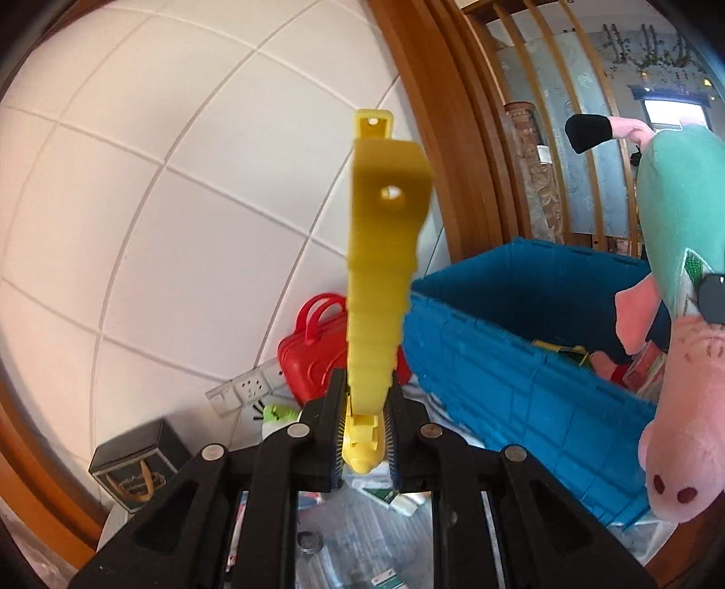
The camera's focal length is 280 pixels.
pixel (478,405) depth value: 359 millimetres.
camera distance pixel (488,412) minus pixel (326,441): 264 millimetres.
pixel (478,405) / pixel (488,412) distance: 23 millimetres.
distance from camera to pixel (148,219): 469 millimetres.
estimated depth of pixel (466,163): 781 millimetres.
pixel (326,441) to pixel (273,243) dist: 636 millimetres.
